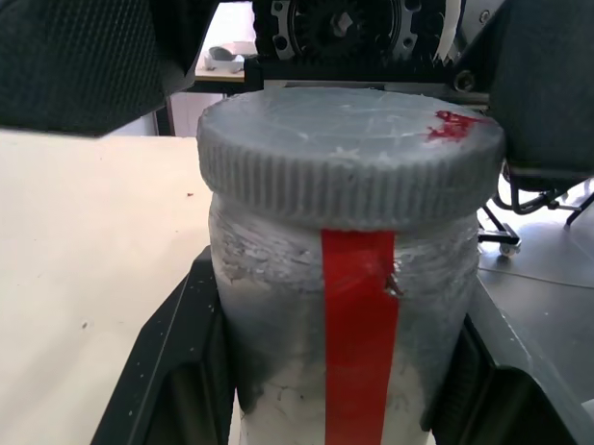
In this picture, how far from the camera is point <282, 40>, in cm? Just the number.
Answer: 11.0
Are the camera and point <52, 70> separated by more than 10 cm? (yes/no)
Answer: No
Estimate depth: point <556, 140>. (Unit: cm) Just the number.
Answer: 5.8
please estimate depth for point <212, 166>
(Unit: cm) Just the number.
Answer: 5.9
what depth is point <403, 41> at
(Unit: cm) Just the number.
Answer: 10.5
